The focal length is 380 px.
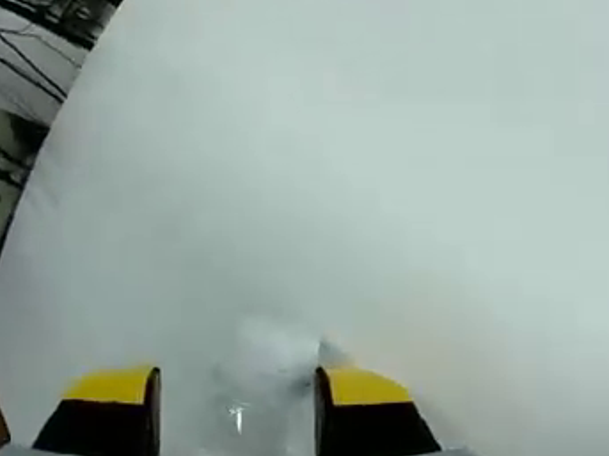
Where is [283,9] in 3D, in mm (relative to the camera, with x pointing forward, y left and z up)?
(177, 7, 117)

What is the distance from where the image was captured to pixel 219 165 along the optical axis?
0.178 meters

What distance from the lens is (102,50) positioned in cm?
25.1

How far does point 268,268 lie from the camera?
0.158m

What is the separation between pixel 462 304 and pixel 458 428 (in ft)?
0.153

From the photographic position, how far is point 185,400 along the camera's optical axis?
0.541ft

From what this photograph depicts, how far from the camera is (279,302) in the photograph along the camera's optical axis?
0.506 feet

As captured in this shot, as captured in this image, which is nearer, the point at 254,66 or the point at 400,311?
the point at 400,311

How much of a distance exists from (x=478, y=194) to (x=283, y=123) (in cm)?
9.1

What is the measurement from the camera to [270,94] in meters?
0.172

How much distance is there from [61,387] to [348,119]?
255 millimetres

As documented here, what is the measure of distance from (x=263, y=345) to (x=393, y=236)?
0.228 ft

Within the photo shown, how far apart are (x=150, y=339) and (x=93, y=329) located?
54 mm

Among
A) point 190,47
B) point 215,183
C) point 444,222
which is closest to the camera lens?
point 444,222

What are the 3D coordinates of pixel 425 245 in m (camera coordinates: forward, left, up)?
(0.134, -0.045, -0.007)

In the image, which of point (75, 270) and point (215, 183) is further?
point (75, 270)

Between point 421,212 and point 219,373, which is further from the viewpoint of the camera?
point 219,373

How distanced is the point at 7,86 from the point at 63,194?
1.431 meters

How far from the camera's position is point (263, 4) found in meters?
0.184

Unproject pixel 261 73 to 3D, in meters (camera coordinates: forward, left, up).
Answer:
(0.176, 0.019, 0.077)

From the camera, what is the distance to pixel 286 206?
160mm

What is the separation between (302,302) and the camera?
0.150 m

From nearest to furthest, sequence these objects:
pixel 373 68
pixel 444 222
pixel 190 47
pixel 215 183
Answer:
pixel 444 222 → pixel 373 68 → pixel 215 183 → pixel 190 47
